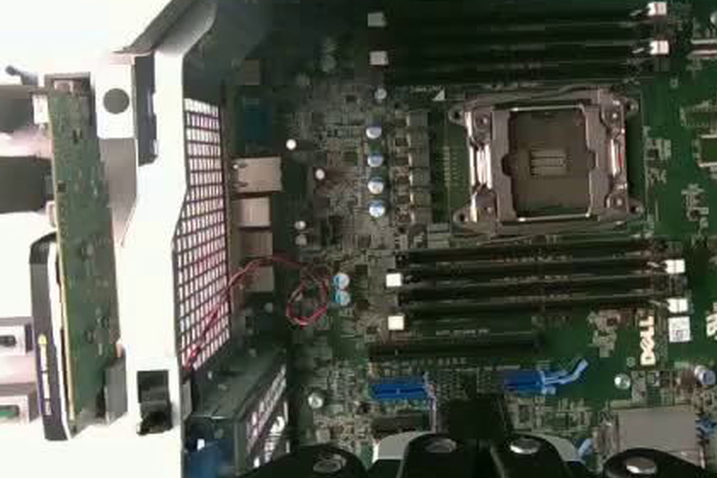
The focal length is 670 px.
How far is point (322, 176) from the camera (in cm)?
34.9
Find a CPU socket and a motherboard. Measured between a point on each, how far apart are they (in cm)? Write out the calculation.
CPU socket: pixel (547, 148), depth ≈ 36.1 cm
Motherboard: pixel (494, 181), depth ≈ 35.5 cm
Gap in the image plane ≈ 3.4 cm
Depth gap = 36.1 - 35.5 = 0.6 cm
Total distance = sqrt(gap in the image plane^2 + depth gap^2) = sqrt(3.4^2 + 0.6^2) = 3.5 cm
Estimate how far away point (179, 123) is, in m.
0.23
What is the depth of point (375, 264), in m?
0.36
